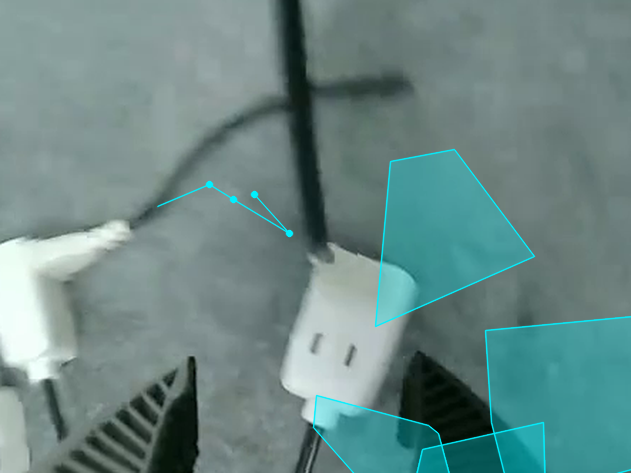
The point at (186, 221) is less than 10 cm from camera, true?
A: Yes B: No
B
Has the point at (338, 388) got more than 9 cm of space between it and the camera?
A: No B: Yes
B
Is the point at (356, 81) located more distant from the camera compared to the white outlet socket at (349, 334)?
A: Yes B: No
A
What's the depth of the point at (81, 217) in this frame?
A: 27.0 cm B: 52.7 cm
A
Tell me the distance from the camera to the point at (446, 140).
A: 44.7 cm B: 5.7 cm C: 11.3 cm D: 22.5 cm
D
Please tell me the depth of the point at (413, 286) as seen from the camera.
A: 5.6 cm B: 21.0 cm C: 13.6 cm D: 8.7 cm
B
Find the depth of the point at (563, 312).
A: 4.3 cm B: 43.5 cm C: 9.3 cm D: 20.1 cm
D
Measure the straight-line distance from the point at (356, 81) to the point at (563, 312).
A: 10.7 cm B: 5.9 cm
A
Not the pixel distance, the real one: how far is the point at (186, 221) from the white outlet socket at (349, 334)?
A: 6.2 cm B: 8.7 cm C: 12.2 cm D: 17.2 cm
B
